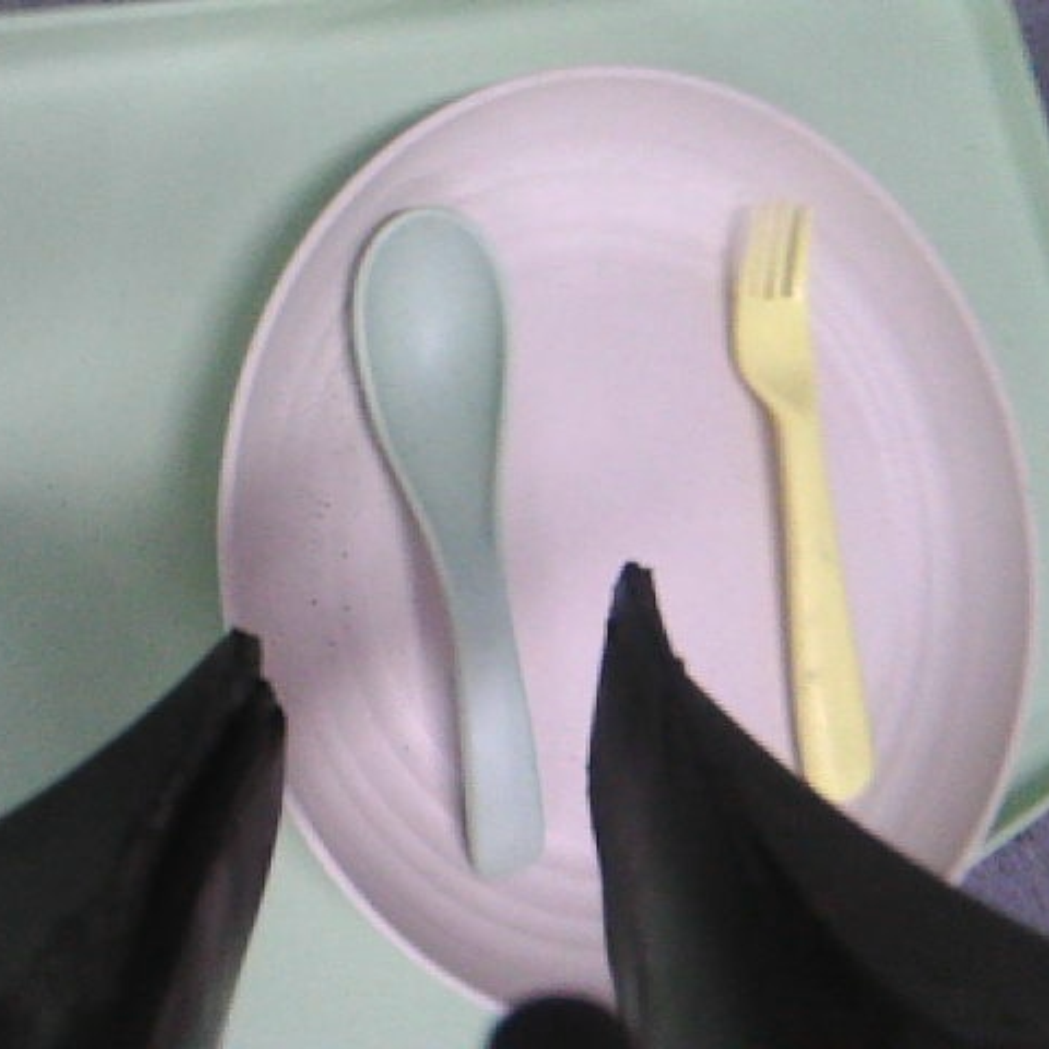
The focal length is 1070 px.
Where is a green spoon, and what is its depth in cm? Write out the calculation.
Location: (429, 307)
Opposite edges: (420, 211), (468, 854)
Apparent size = √((468 − 420)² + (854 − 211)²) = 645 px
True size ≈ 14.5 cm
Depth = focal length × true size ÷ apparent size = 1070 × 14.5 ÷ 645 = 24.1 cm
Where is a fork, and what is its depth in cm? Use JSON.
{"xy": [774, 350], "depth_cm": 29.4}
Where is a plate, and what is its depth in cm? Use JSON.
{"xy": [608, 184], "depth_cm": 28.4}
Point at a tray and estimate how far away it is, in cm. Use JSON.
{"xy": [36, 219], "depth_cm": 22.1}
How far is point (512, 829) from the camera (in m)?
0.235
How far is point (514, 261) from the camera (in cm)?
26.8
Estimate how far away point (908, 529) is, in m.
0.313
